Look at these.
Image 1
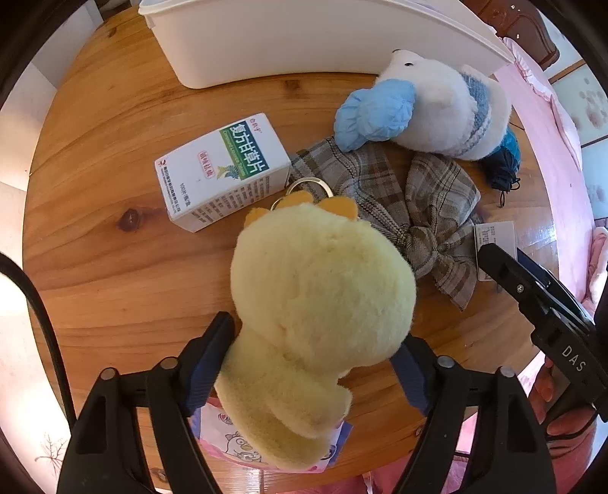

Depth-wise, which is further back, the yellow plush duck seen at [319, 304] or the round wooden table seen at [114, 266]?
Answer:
The round wooden table
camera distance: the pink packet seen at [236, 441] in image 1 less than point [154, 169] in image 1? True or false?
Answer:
True
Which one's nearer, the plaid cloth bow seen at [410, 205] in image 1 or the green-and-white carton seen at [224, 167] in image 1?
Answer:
The green-and-white carton
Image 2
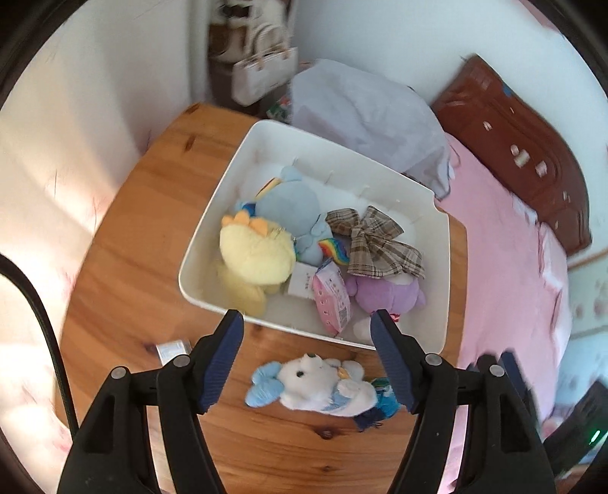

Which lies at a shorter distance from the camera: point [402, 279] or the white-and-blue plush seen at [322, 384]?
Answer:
The white-and-blue plush seen at [322, 384]
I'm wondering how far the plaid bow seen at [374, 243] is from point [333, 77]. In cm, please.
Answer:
55.9 cm
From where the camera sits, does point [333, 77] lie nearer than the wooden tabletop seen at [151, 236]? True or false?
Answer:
False
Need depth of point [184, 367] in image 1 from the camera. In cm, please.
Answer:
6.7 cm
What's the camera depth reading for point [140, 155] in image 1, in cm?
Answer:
12.1 cm
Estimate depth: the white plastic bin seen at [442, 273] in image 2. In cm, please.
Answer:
28.7 cm
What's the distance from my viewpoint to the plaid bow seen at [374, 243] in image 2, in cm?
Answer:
28.7 cm
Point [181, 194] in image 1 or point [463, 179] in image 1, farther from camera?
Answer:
Point [463, 179] in image 1
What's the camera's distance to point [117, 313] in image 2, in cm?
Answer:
23.0 cm
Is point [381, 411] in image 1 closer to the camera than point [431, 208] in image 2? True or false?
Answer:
True
